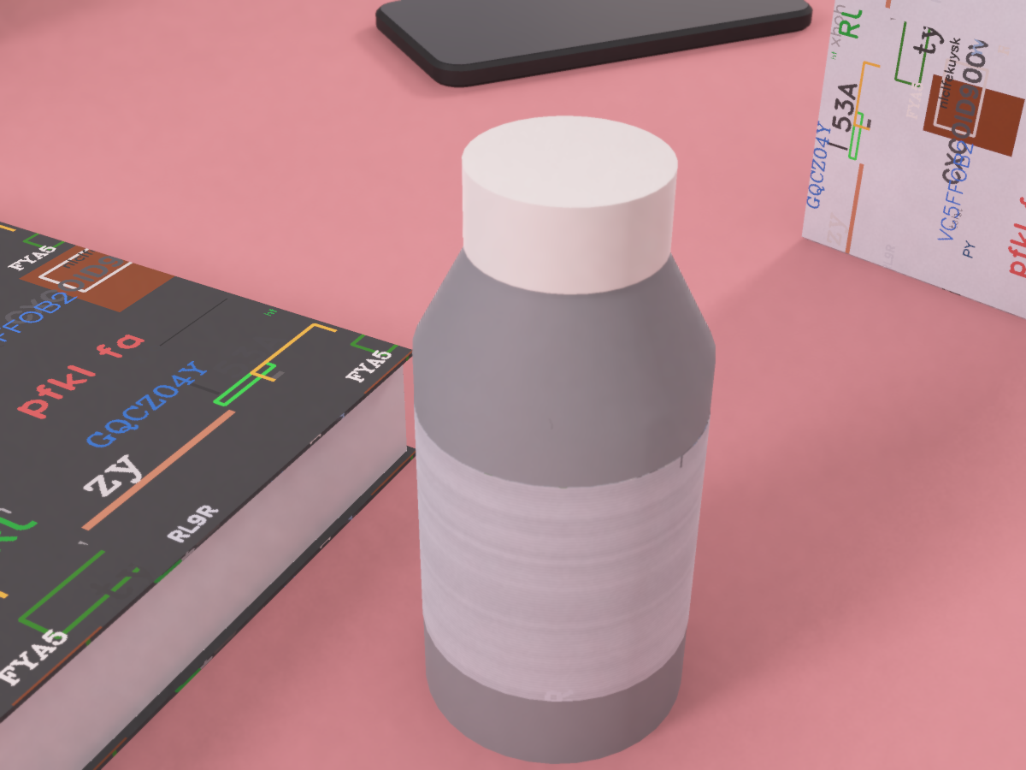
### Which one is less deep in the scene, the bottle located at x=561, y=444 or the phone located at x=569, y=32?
bottle

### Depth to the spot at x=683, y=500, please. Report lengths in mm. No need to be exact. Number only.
204

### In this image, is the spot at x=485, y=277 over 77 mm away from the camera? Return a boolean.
true

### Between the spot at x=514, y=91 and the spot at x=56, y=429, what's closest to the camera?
spot at x=56, y=429

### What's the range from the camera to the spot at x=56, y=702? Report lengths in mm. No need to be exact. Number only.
211

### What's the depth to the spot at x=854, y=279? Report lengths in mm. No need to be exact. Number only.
359

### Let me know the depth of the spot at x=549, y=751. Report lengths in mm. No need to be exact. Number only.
223

